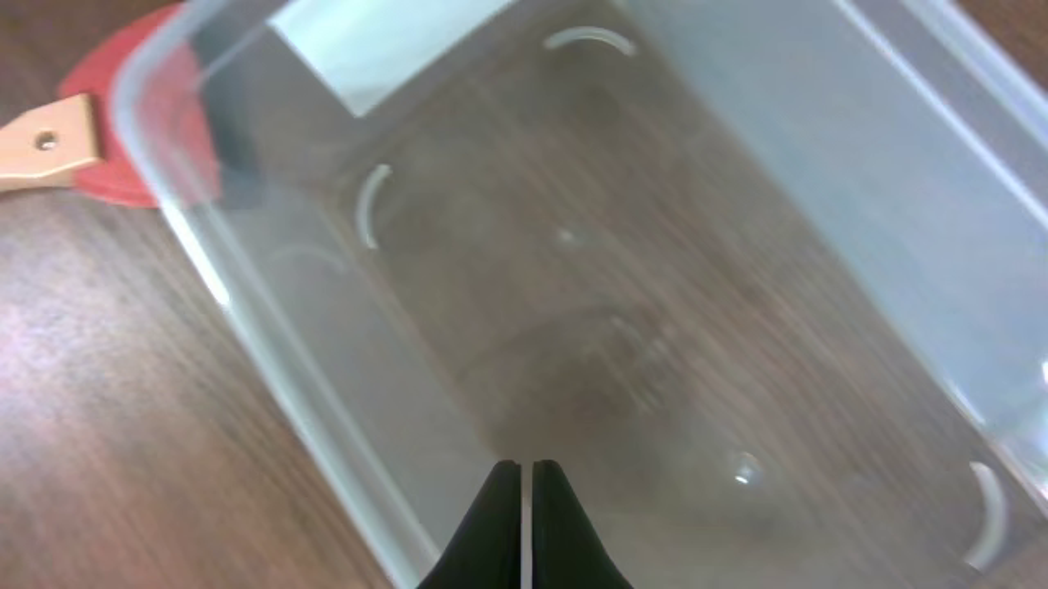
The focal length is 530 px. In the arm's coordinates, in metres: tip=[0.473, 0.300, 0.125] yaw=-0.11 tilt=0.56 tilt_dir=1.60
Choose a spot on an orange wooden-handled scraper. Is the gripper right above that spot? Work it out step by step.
Orange wooden-handled scraper: pixel (59, 146)
Going straight down, the gripper lands at: (546, 414)
Gap right in the image ≈ -0.228 m
Gap up in the image ≈ 0.120 m
Image right, in the arm's axes = (cos(yaw), sin(yaw)) = (cos(-0.11), sin(-0.11)) = (0.994, -0.110)
Image up, in the arm's axes = (-sin(yaw), cos(yaw)) = (0.110, 0.994)
Move = gap right × image right + gap up × image up = -0.228 × (0.994, -0.110) + 0.120 × (0.110, 0.994) = (-0.213, 0.144) m
New position = tip + move = (0.473, 0.300) + (-0.213, 0.144) = (0.260, 0.444) m
Distance to move = √((-0.213)² + 0.144²) = 0.257 m
Lined up (within 0.02 m)? 0.257 ≥ 0.02, so no
